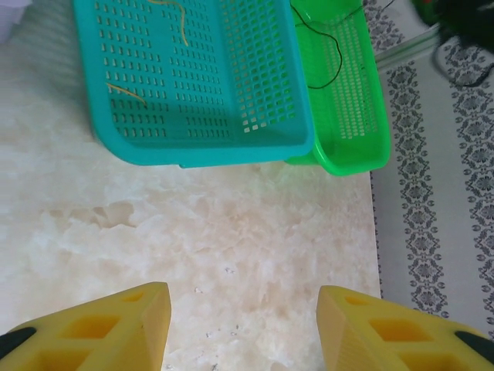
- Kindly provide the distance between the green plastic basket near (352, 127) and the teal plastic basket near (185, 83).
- About 36.3 centimeters.
